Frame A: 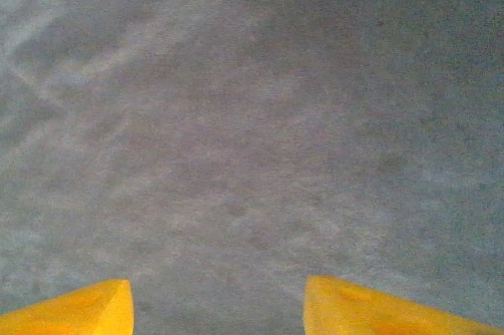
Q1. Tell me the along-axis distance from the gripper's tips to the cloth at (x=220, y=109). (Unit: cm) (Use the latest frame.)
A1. 11.6 centimetres.

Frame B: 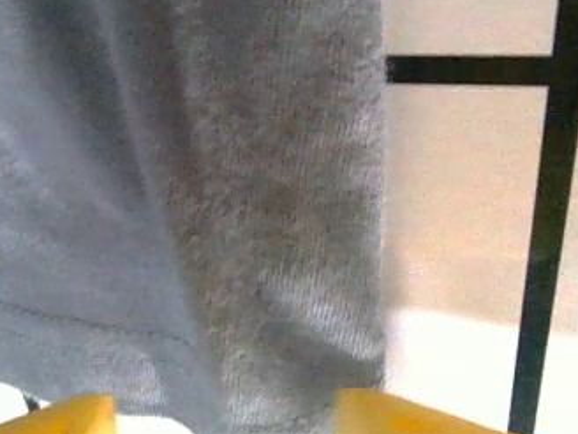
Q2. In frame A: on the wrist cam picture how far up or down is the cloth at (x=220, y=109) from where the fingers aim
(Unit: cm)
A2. 0.5 centimetres up.

